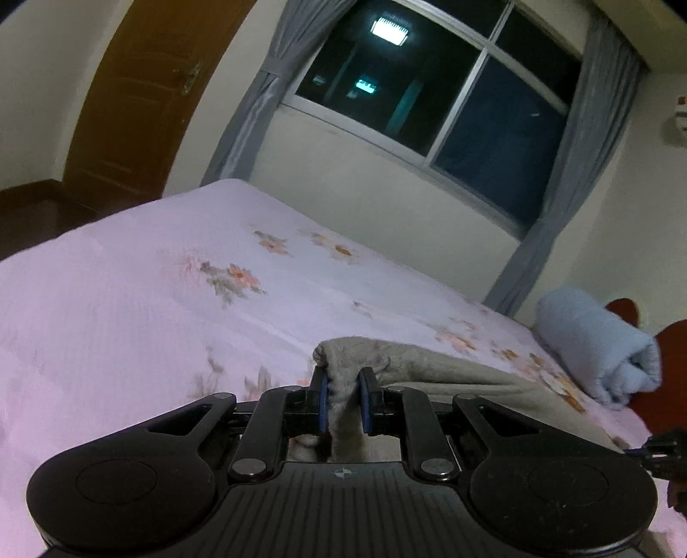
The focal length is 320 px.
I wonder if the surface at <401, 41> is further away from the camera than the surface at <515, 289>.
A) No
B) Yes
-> A)
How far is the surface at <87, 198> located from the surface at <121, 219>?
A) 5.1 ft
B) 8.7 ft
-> A)
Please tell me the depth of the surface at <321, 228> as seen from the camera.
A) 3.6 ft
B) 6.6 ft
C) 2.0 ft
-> A)
